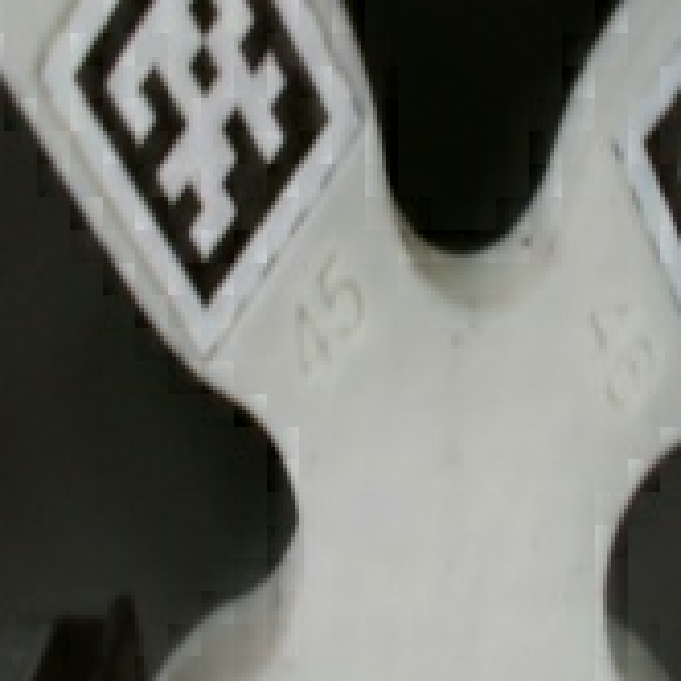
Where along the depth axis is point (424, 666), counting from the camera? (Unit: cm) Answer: 8.6 cm
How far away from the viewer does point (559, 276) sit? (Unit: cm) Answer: 7.6 cm
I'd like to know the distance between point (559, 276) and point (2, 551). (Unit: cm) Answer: 10.8 cm
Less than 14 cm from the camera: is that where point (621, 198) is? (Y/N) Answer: Y
